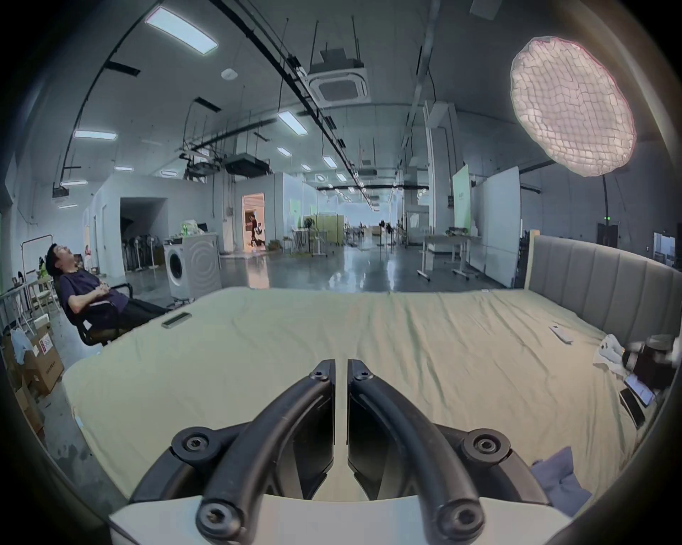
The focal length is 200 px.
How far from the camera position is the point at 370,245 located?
22.548 feet

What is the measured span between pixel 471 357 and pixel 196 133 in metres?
8.259

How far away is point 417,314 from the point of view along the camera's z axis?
0.776m

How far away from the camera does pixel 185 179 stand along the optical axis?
17.364 feet

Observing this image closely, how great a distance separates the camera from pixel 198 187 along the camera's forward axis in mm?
5909

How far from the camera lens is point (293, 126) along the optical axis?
3.930m

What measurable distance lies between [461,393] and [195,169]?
835.0 centimetres

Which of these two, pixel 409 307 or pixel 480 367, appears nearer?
pixel 480 367

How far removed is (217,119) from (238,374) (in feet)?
23.724

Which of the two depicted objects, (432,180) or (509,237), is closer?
(509,237)

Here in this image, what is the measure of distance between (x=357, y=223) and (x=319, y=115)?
3898 millimetres

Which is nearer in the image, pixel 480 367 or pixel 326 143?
pixel 480 367

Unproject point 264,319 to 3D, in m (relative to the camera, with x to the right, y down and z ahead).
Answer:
(-0.309, 0.183, 0.760)

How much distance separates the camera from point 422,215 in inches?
262.14

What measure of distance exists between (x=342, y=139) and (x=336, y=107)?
161.0 cm

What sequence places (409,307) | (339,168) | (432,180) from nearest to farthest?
(409,307), (432,180), (339,168)

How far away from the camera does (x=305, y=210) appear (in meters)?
7.541

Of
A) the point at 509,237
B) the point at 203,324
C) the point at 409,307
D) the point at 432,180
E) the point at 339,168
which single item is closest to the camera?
the point at 203,324

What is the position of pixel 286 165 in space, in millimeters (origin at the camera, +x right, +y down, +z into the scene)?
(-2179, -4273, 7099)

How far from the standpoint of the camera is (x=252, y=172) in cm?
643.8

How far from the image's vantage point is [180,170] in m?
5.263

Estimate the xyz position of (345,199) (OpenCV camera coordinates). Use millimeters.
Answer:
(155, -2744, 7195)

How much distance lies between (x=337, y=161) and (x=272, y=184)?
8.729ft
